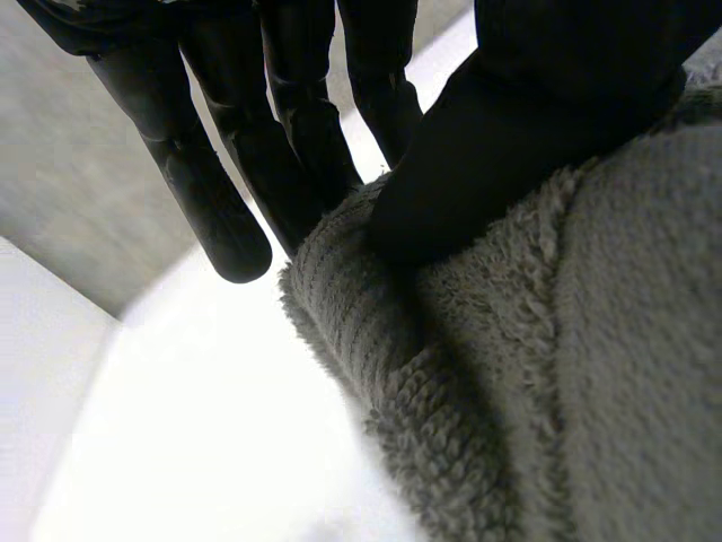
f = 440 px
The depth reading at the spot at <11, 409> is 0.419 m.
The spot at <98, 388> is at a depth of 0.492 m.
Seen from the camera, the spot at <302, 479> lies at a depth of 0.218 m.
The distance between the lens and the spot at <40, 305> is 0.555 m.
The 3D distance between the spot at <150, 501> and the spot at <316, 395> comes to 0.135 m.
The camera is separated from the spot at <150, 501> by 0.282 m.
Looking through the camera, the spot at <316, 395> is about 0.259 m away.
